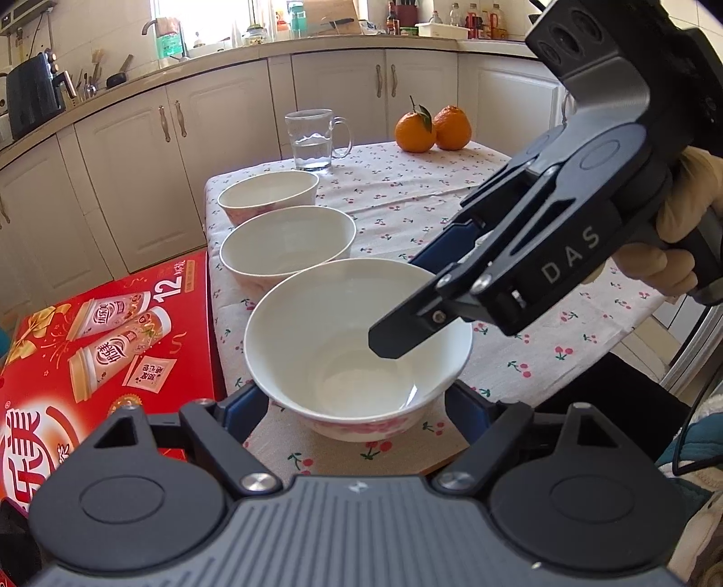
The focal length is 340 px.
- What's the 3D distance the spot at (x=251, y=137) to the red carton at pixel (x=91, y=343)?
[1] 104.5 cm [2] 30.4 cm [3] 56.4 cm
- 1
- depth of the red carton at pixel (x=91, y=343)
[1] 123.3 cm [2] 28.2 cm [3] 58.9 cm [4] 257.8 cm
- 2
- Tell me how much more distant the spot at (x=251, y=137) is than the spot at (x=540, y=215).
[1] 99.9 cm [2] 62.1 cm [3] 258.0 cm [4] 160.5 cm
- 1
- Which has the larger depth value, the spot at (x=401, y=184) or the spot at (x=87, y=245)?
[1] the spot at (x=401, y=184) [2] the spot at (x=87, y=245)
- 2
